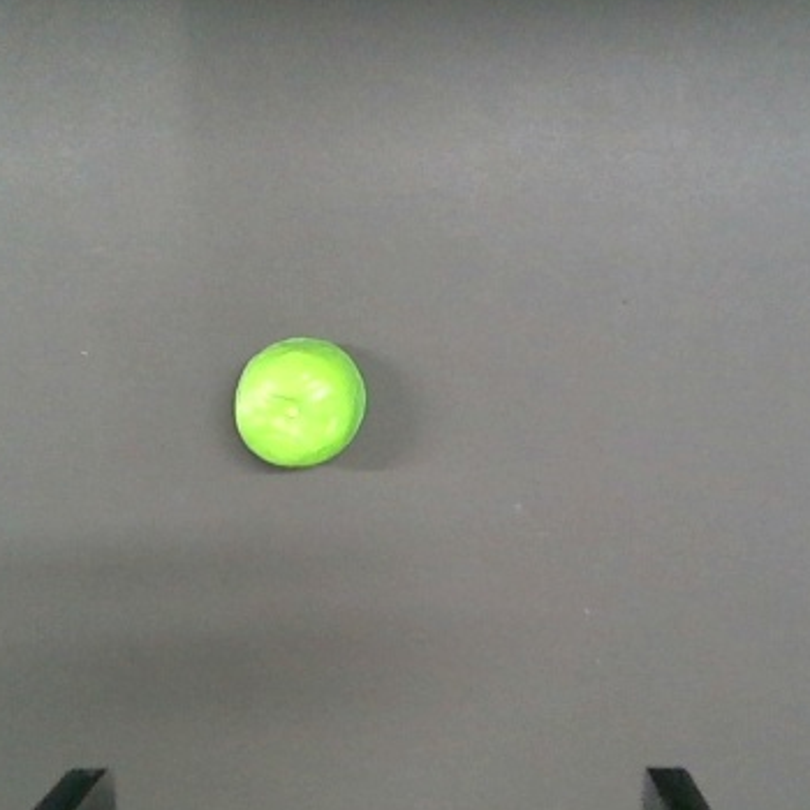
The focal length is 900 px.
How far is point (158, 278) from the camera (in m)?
0.55
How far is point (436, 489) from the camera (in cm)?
58.4
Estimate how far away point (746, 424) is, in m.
0.58
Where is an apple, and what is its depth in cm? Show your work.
Pixel: (299, 406)
Endpoints: (234, 403), (366, 403)
Size in pixels = 366 - 234 = 132 px
Real size: about 7.6 cm
Distance from the camera = focal length * real size / size in pixels = 900 * 7.6 / 132 = 51.8 cm
